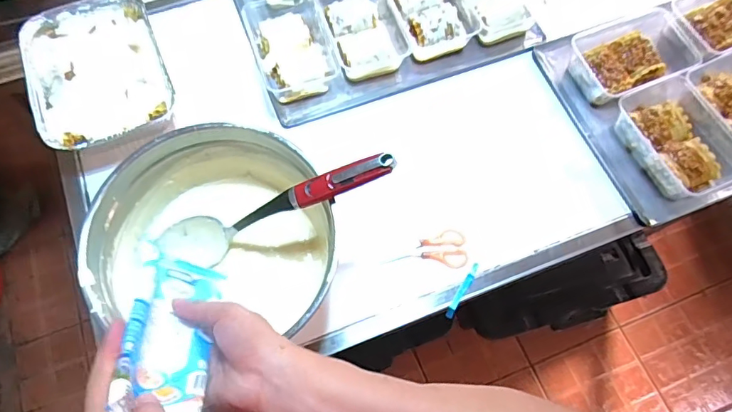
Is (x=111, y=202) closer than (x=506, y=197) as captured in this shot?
Yes

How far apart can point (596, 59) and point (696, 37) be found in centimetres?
15.6

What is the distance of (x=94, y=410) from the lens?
0.30m

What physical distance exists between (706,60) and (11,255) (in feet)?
5.87

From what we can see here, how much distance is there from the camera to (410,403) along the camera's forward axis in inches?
14.48

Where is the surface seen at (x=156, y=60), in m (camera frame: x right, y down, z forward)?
(-0.313, -0.217, 0.695)

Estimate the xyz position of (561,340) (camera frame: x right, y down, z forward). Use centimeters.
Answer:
(57.1, 39.6, 142.8)

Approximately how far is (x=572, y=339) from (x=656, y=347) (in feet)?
0.83

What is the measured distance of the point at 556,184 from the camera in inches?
29.24

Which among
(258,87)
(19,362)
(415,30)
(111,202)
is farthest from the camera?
(19,362)

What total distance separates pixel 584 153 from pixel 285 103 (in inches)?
17.93

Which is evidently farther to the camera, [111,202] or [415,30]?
[415,30]

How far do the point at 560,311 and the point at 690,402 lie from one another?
751 millimetres

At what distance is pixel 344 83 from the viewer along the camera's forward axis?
751 mm

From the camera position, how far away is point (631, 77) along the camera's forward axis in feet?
2.45

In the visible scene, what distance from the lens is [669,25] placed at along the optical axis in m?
0.79

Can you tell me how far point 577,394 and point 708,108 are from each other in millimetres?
975

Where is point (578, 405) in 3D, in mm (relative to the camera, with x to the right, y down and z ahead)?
(603, 569, 1385)

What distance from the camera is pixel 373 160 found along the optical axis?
1.627 ft

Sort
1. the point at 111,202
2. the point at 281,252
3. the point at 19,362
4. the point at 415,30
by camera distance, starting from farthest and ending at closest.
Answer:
the point at 19,362
the point at 415,30
the point at 281,252
the point at 111,202

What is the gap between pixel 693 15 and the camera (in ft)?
2.61

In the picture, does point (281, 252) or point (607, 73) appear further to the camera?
point (607, 73)

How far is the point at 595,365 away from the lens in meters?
1.43
